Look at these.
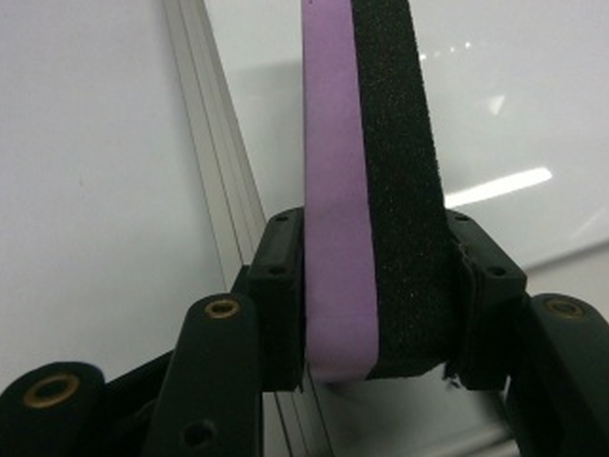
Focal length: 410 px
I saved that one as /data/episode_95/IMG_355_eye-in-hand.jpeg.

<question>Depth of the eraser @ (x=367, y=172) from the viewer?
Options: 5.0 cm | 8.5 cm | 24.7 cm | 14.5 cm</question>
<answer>8.5 cm</answer>
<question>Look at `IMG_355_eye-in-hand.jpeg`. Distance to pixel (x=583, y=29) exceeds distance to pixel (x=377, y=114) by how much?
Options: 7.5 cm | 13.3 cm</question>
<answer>7.5 cm</answer>
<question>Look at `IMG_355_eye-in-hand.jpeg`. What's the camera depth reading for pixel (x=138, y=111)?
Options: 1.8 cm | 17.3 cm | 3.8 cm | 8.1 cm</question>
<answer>17.3 cm</answer>
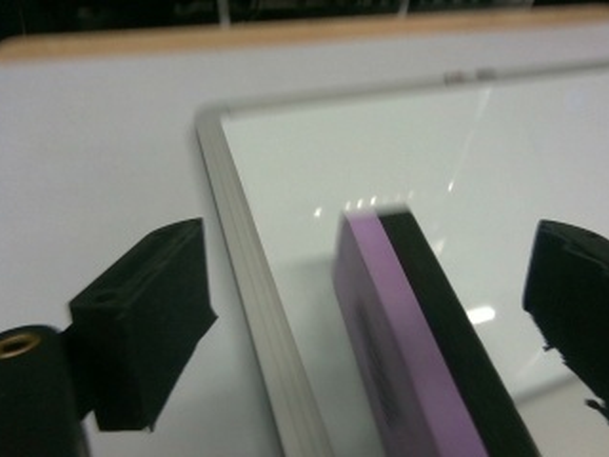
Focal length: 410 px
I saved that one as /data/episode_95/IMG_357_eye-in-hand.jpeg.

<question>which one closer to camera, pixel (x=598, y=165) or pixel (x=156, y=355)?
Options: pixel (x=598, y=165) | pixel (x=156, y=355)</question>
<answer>pixel (x=156, y=355)</answer>
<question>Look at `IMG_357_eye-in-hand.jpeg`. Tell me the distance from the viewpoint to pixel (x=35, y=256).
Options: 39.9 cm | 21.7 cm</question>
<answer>21.7 cm</answer>
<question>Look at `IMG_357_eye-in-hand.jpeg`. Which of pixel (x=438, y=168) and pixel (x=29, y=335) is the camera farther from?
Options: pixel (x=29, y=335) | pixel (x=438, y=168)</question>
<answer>pixel (x=438, y=168)</answer>
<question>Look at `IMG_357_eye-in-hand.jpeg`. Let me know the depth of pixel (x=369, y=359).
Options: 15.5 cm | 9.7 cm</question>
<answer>15.5 cm</answer>
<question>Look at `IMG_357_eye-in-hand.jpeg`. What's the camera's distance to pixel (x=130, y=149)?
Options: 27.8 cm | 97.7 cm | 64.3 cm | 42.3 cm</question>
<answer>27.8 cm</answer>
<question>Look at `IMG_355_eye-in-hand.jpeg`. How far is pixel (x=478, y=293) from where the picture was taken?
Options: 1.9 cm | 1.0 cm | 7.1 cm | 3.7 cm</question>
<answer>7.1 cm</answer>
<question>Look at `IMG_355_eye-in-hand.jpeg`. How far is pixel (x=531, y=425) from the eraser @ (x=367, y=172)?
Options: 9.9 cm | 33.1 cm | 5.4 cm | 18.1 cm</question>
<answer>5.4 cm</answer>
